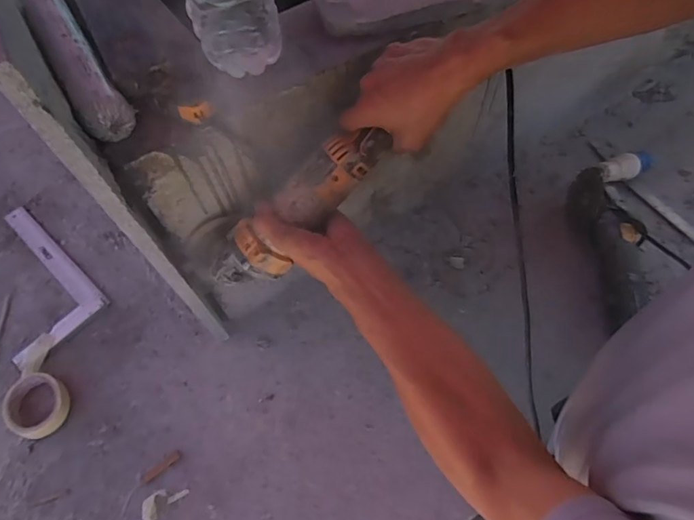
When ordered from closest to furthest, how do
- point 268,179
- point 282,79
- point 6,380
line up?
point 282,79 → point 268,179 → point 6,380

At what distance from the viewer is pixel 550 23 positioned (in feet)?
1.172

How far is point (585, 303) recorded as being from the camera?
72.5 cm

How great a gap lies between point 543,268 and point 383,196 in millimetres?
304

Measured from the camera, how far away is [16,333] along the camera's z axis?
0.788 meters

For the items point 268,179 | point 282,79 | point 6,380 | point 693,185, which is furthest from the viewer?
point 693,185

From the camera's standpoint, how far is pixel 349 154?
48.3cm

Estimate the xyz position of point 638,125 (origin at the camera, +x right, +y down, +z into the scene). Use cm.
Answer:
(62.1, -28.6, 93.4)

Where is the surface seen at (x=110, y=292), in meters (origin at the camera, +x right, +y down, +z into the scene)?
(-0.430, 0.059, 0.804)

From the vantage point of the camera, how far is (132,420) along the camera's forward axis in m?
0.687

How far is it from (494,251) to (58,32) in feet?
2.289

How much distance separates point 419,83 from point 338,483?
517 millimetres

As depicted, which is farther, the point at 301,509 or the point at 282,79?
the point at 301,509

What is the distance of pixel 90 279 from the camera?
2.687ft

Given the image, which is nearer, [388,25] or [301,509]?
[388,25]

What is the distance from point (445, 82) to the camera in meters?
0.407

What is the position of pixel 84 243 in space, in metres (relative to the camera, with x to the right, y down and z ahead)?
(-0.519, -0.032, 0.874)

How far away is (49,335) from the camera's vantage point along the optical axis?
2.492 ft

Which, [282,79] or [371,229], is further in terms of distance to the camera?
[371,229]

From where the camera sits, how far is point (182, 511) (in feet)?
1.996

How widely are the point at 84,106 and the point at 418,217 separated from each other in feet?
1.828

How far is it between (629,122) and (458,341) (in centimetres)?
82.6

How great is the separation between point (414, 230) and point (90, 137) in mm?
535
